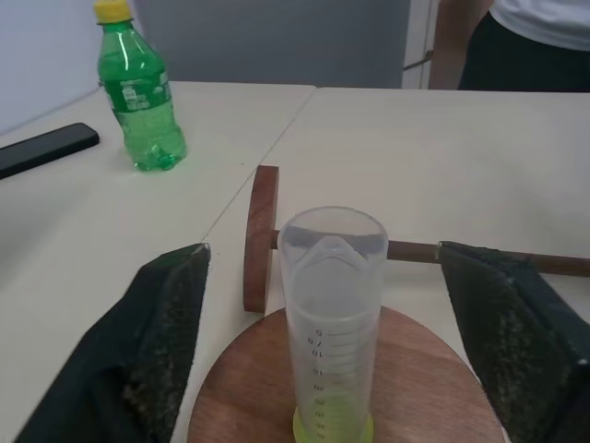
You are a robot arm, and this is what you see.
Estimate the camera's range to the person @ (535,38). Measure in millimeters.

630 millimeters

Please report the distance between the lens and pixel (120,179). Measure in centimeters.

38.5 centimeters

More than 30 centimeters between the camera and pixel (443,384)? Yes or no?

no

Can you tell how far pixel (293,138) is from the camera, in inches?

17.1 inches

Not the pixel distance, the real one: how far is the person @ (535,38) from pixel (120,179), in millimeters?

710 millimeters

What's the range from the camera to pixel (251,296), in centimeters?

20.3 centimeters

